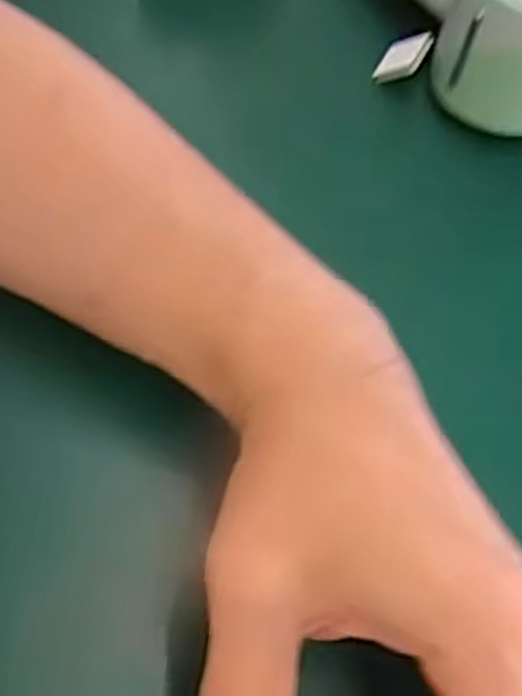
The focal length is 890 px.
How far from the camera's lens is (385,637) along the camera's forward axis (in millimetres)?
226

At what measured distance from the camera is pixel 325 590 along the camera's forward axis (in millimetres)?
223

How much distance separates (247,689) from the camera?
8.88 inches

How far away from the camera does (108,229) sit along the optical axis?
273 millimetres

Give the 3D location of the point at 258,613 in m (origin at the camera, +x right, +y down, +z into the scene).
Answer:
(-0.002, 0.064, 0.225)

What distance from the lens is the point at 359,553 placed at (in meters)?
0.22

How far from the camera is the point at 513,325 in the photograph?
1.521 ft

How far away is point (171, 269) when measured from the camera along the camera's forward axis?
264 mm

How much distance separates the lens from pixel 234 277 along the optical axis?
0.26 meters

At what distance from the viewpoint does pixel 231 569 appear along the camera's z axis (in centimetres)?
22.6

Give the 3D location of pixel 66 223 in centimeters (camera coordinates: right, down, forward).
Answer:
(-6.3, -4.0, 28.0)

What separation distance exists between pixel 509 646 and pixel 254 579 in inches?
2.34

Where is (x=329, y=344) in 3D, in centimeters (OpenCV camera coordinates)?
(1.8, -0.2, 25.4)
